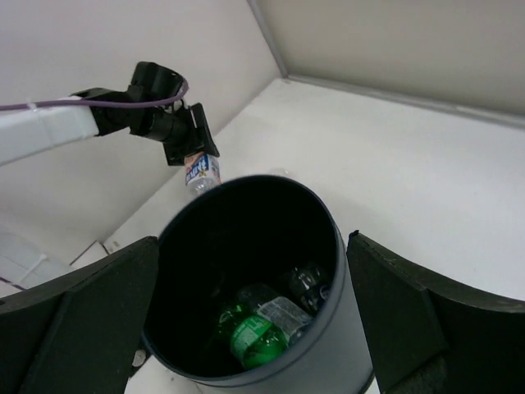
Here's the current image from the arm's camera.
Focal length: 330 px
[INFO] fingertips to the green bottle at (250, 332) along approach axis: 4.5 centimeters
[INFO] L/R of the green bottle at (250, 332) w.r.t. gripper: left
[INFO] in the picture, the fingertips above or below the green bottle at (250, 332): above
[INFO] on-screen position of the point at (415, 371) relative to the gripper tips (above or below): below
